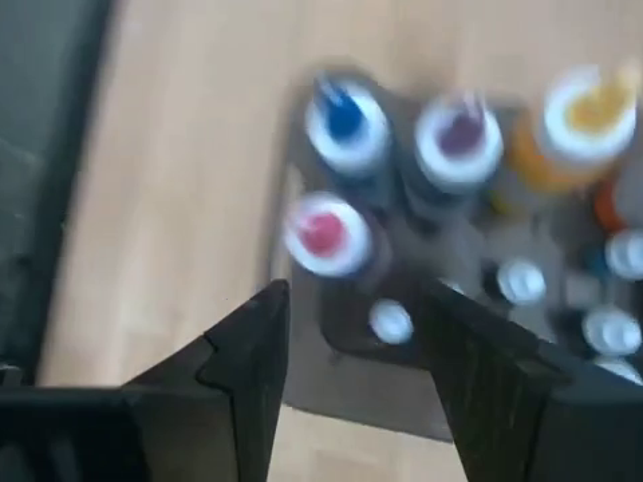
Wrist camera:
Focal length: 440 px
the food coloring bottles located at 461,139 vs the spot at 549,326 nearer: the food coloring bottles located at 461,139
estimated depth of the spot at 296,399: 0.247 meters
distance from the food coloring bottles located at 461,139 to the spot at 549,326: 0.132 meters
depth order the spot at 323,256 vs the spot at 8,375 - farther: the spot at 8,375
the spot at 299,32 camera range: 0.270 meters
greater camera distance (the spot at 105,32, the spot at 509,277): the spot at 105,32
